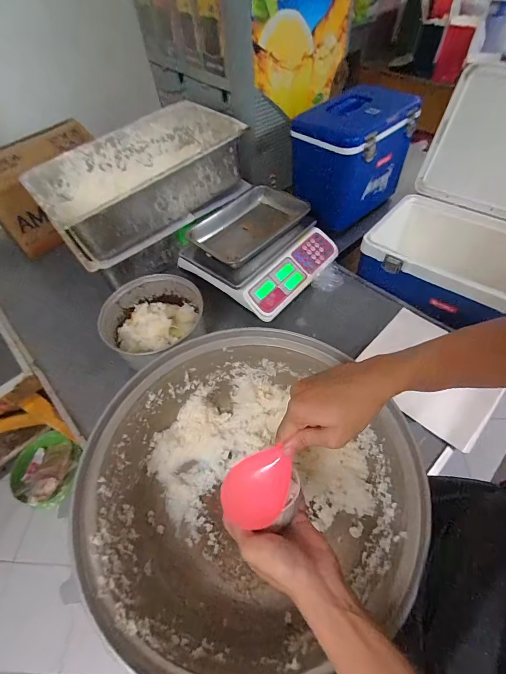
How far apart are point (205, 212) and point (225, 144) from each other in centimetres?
17.5

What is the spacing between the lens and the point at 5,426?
915mm

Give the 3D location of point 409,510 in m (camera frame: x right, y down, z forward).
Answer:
(0.204, 0.225, 0.433)

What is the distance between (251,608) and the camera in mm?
516

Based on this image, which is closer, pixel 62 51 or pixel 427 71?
pixel 62 51

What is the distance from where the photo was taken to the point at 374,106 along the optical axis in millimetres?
873

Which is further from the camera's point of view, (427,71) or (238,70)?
(427,71)

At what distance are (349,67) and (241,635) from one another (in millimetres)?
2350

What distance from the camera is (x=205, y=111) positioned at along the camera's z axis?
3.278 feet

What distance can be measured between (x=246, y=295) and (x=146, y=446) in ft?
1.353

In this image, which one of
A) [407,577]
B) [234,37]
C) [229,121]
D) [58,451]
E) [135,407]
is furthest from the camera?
[58,451]

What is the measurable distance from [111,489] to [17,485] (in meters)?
0.985

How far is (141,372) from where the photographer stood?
1.862 feet

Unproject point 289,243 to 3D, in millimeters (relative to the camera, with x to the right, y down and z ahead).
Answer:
(97, -250, 892)

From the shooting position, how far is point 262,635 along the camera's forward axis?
495 mm

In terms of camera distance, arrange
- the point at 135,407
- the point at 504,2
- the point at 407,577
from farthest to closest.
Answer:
1. the point at 504,2
2. the point at 135,407
3. the point at 407,577

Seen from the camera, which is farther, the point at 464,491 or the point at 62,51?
the point at 62,51

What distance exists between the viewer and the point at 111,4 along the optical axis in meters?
1.158

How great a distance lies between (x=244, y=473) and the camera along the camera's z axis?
382 mm

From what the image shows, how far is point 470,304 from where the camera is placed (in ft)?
2.548

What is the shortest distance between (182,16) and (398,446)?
3.790 ft

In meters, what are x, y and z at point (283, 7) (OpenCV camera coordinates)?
(0.073, -0.792, 0.800)

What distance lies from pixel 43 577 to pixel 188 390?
128.1 centimetres
